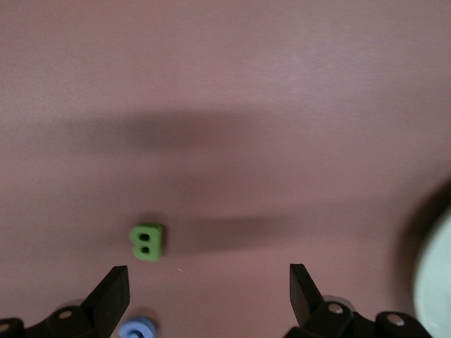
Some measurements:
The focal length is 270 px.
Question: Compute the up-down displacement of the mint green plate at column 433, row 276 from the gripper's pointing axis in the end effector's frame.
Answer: down 35 mm

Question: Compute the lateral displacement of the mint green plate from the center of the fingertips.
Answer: right 182 mm

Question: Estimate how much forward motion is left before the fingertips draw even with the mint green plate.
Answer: about 55 mm

